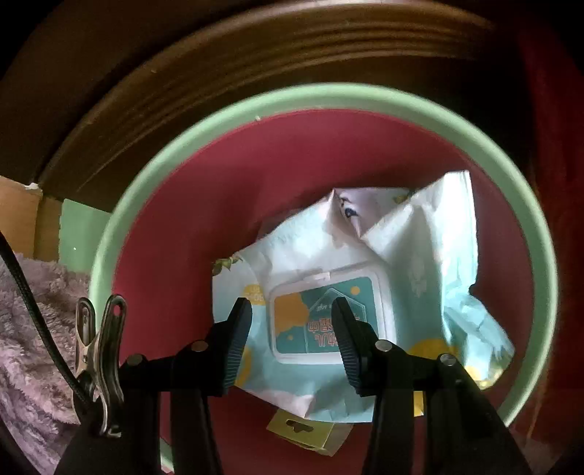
Input: Find the distance between the spot at column 126, row 117 and the camera. No need to be exact.
Output: About 8 cm.
Input: Find the distance between the spot at column 124, row 119 and the camera. No need to be exact.
Output: About 8 cm.
Input: Find the distance between the spot at column 345, row 308 and the camera. No need to be exact.
Output: About 10 cm.
Input: Find the distance between the spot at column 401, row 298 and the camera. No need to be exact.
Output: About 10 cm.
